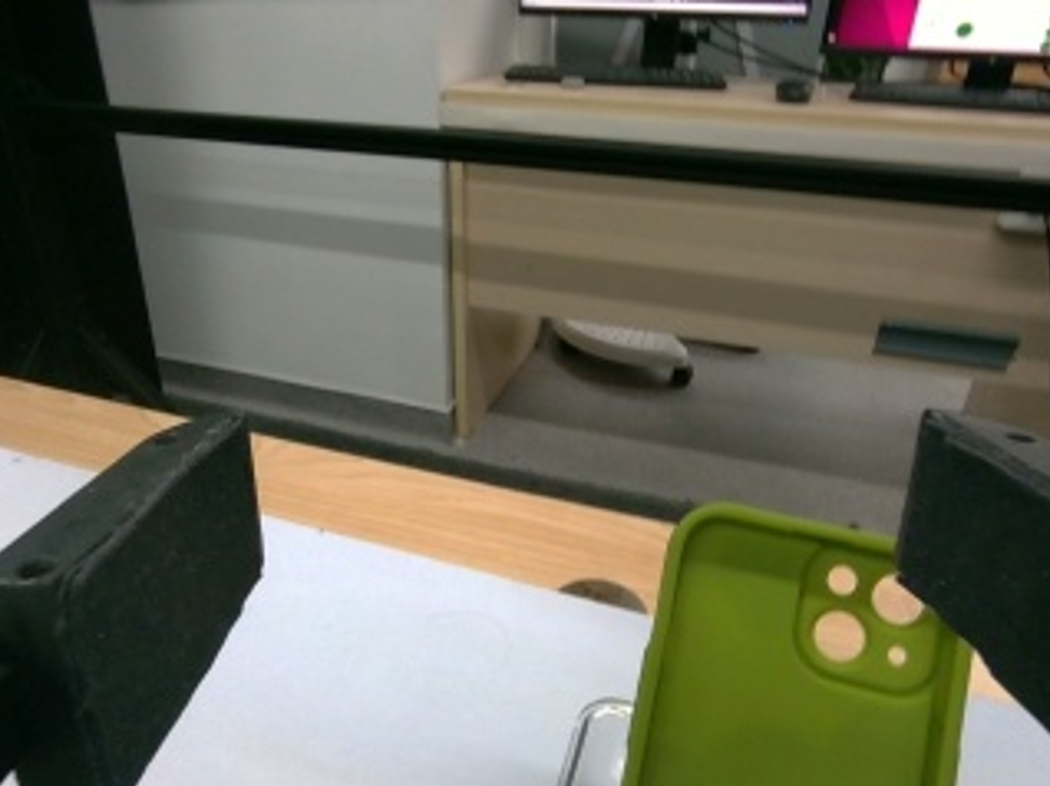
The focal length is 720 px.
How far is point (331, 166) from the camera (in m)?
1.41
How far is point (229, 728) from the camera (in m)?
0.27
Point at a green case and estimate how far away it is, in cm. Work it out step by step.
Location: (794, 701)
Edges: (651, 644), (965, 684)
Apparent size = sqrt((965 - 651)^2 + (684 - 644)^2) = 317 px
Actual size: about 7.6 cm
Distance from the camera = focal length * actual size / apparent size = 720 * 7.6 / 317 = 17.3 cm
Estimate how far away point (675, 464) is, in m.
1.56
